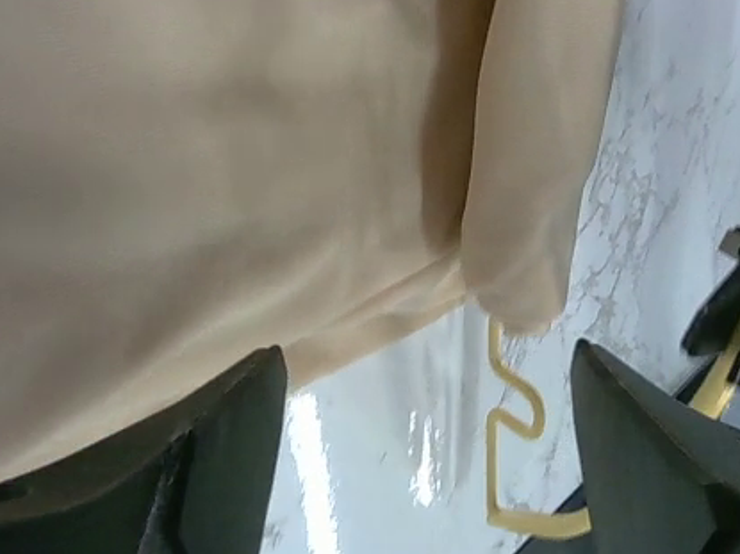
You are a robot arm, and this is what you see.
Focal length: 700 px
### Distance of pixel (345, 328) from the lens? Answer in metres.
~0.230 metres

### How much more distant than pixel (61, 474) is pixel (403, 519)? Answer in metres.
~0.211 metres

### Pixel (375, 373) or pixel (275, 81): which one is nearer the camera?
pixel (275, 81)

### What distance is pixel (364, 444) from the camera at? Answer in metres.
~0.264 metres

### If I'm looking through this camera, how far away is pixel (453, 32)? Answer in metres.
~0.218 metres

